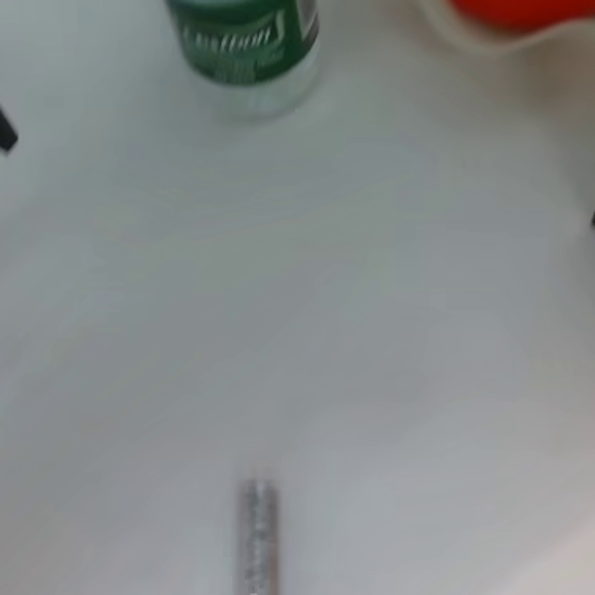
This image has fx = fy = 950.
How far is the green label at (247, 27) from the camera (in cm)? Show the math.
Real size ≈ 5.4 cm
Opposite edges: (183, 47), (315, 8)
Size in pixels = √((315 − 183)² + (47 − 8)²) = 138 px
Distance from the camera = focal length × real size / size in pixels = 950 × 5.4 / 138 = 37.2 cm
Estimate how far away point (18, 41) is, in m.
0.460
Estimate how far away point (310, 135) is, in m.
0.405
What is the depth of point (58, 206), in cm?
41.3
